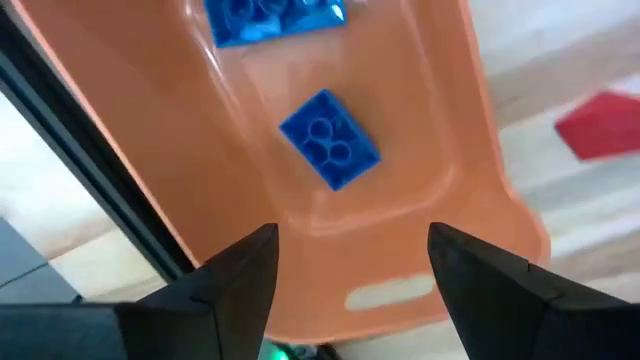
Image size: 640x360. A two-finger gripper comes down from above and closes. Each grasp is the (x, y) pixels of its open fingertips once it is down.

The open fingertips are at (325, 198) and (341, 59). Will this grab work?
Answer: No

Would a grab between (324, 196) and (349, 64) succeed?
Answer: No

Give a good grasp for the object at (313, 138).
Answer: [[297, 163], [373, 106]]

